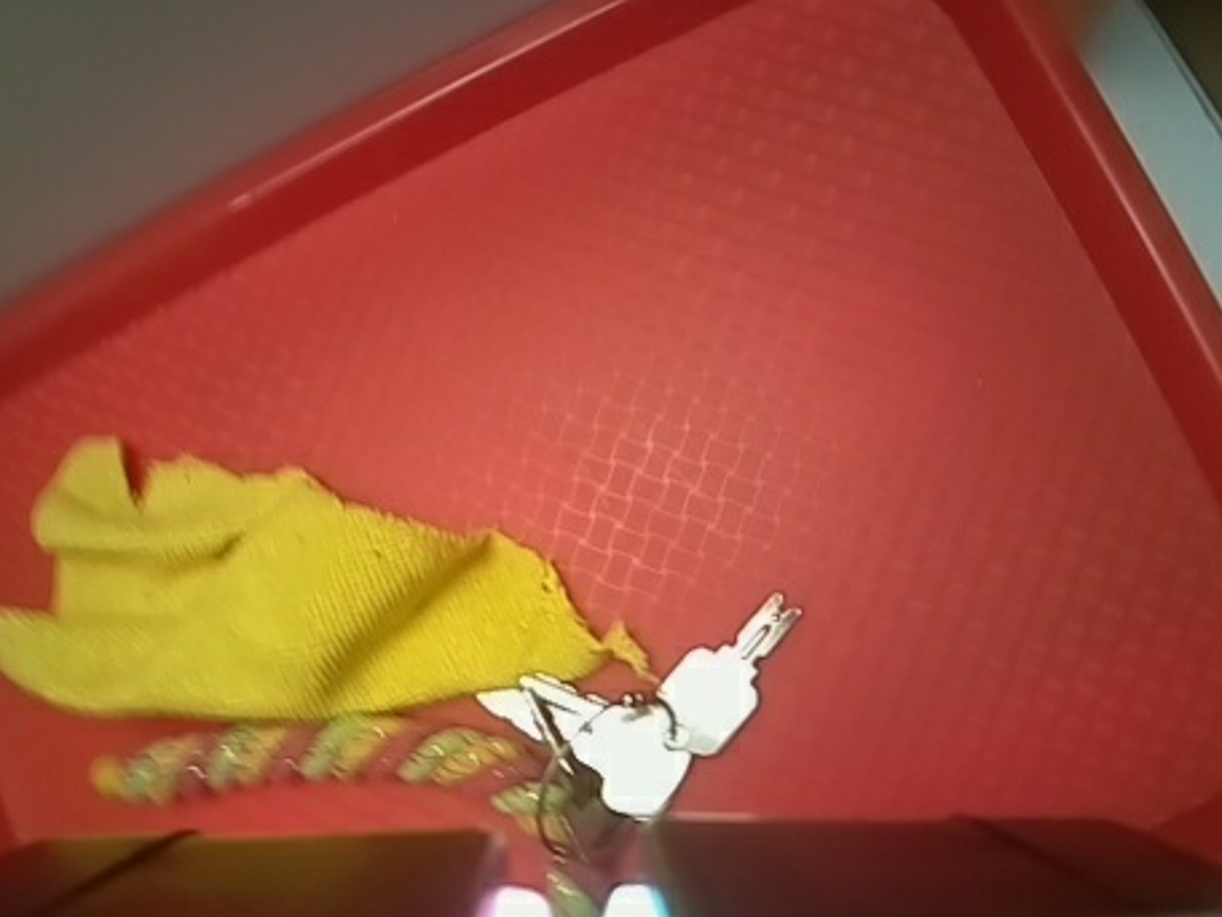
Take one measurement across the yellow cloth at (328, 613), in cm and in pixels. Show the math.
Actual size: about 18.4 cm
Opposite edges: (58, 570), (646, 664)
Size in pixels = sqrt((646 - 58)^2 + (664 - 570)^2) = 595 px
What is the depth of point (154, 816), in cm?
27.1
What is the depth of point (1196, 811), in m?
0.227
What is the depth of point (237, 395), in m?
0.274
